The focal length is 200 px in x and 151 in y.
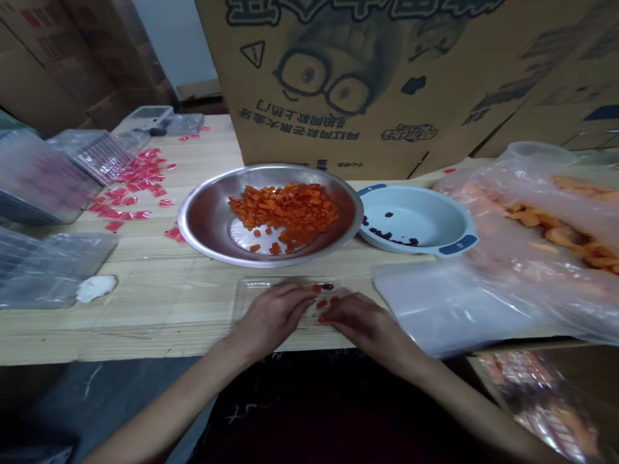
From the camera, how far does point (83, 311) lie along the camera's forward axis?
33.1 cm

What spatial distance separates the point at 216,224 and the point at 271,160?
0.27 meters

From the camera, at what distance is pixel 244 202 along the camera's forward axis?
0.51 meters

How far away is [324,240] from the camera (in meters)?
0.45

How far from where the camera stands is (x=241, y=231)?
475 millimetres

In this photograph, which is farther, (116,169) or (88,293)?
(116,169)

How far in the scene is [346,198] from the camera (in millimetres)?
451

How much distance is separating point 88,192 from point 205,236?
18.48 inches

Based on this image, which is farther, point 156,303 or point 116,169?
point 116,169

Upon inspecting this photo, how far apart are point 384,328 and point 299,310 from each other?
0.11 m

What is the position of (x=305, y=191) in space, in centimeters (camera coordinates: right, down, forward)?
(-1.4, -13.3, 50.8)

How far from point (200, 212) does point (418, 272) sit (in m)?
0.48

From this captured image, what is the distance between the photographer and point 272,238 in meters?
0.48

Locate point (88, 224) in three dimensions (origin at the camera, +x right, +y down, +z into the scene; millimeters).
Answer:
(-584, -28, 471)

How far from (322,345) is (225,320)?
0.580 ft

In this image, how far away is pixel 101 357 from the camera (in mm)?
287

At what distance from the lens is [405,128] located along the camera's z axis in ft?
1.57

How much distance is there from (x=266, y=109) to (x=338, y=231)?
1.196 feet

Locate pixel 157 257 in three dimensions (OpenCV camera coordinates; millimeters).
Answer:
(-339, 75, 415)

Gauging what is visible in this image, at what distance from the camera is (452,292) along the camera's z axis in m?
0.44
